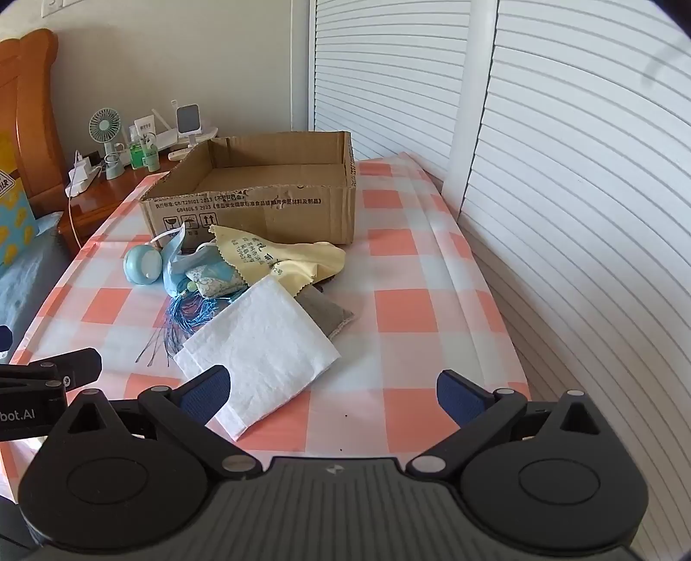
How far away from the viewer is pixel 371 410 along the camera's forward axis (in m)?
0.227

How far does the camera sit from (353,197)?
0.327m

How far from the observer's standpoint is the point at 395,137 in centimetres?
63.3

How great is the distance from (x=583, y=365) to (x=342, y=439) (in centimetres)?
33.6

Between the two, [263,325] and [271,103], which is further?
[271,103]

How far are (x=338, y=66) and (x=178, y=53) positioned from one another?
515mm

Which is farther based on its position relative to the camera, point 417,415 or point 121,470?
point 417,415

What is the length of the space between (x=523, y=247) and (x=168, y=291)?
1.435 ft

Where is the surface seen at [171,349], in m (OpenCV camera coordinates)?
(-0.151, 0.049, 0.263)

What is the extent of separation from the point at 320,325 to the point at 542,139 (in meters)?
0.337

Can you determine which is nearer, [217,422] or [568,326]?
[217,422]

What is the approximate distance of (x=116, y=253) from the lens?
367 millimetres

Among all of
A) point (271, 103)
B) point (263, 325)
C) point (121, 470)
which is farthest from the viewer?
point (271, 103)

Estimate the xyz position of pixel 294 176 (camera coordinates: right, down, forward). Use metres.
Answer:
(-0.070, -0.191, 0.489)

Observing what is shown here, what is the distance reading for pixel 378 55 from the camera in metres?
0.568

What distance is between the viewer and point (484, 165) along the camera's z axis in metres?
0.400

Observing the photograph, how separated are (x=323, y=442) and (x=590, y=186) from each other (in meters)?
0.368

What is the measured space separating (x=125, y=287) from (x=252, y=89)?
89.4 centimetres

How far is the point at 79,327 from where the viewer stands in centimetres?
27.4

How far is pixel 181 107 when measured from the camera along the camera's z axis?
67.5cm

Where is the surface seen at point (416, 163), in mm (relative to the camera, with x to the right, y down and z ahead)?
(155, -258, 581)

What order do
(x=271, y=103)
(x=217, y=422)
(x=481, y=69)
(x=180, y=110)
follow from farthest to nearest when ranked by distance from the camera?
(x=271, y=103) > (x=180, y=110) > (x=481, y=69) > (x=217, y=422)

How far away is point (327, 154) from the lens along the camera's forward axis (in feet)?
1.705
